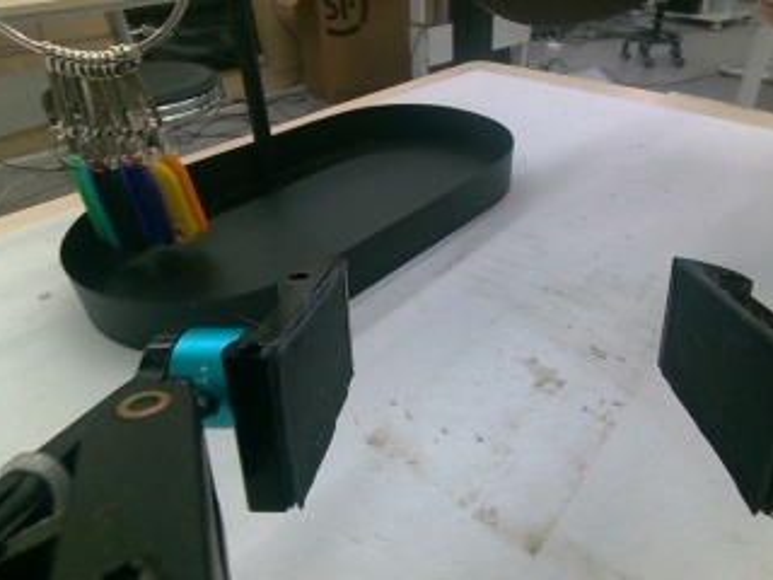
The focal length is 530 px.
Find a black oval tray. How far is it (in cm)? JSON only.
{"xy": [380, 175], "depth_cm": 39.5}
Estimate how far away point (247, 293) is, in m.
0.23
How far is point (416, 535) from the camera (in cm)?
17.2
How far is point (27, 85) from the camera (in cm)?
142.5
